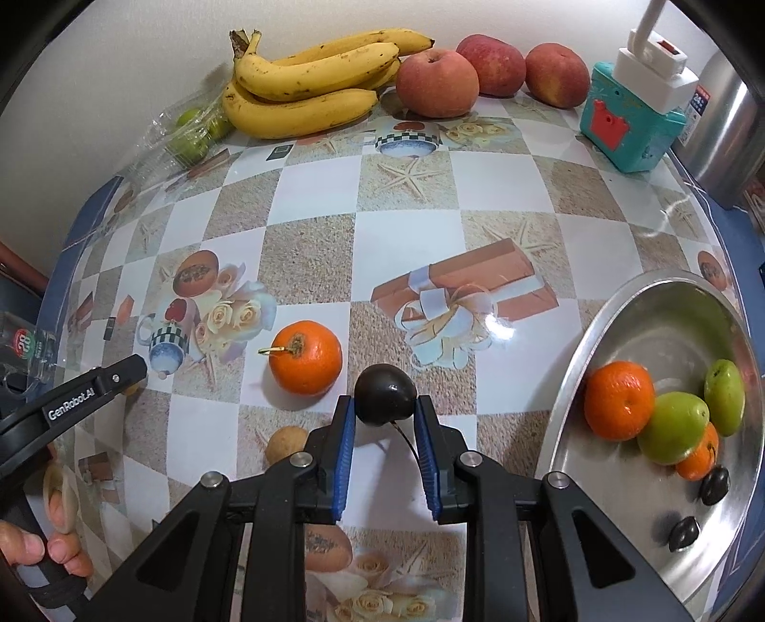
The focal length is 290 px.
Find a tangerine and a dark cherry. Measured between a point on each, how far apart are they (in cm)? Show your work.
Tangerine: pixel (620, 396), depth ≈ 9.5 cm
Dark cherry: pixel (383, 392), depth ≈ 11.3 cm
Offset across the image ≈ 10.4 cm
Depth offset = 11.3 - 9.5 = 1.8 cm
Total distance = √(offset across the image² + depth offset²) = √(10.4² + 1.8²) = 10.6 cm
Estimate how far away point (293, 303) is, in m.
0.167
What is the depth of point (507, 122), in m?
0.192
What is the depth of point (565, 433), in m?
0.116
